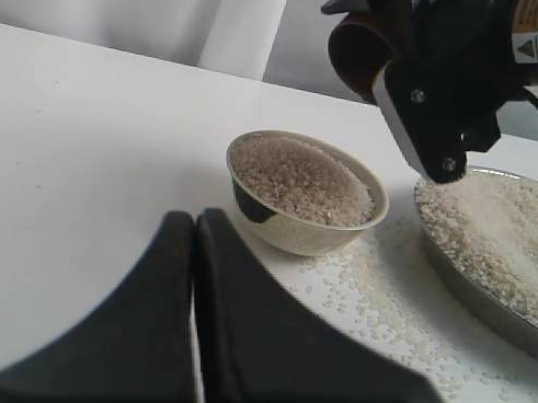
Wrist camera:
Q: Tell me the distance between the camera and the rice near <301, 182>.
A. 32.8 inches
B. 17.0 inches
A: B.
Q: How far does the hand need to go straight ahead to be even with the steel plate near <457, 274>?
A. 2.9 inches
B. 1.7 inches
C. 5.1 inches
D. 8.8 inches
A: D.
Q: To center the gripper on the rice near <301, 182>, go left or right?
A. right
B. left
A: A.
Q: left or right for the steel plate near <457, 274>
A. left
B. right
A: B.
Q: Relative to the gripper, how far over to the left or right is the white bowl near <290, 233>?
A. 2.7 inches right
B. 2.7 inches left
A: A.
Q: How big a vertical shift, in the gripper's own frame, aims the gripper at the steel plate near <457, 274>?
A. 6.4 inches up
B. 6.4 inches down
A: B.
